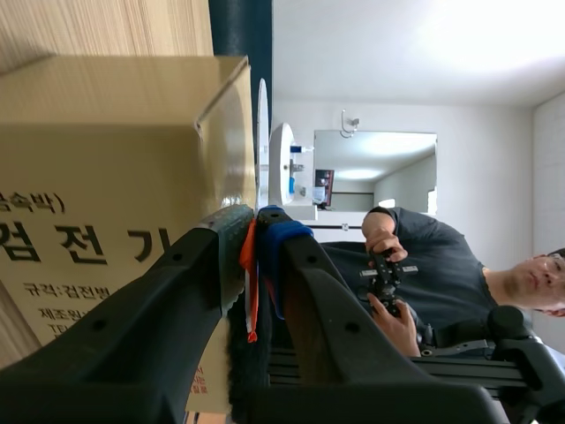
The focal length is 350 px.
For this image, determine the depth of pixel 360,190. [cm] 281.4 cm
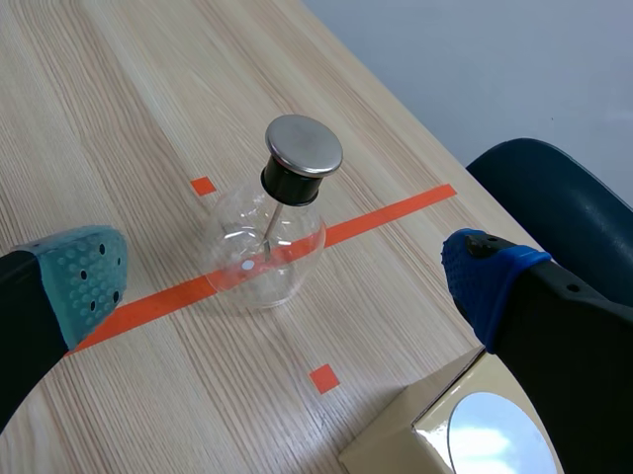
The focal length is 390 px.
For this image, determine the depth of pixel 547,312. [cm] 7.6 cm
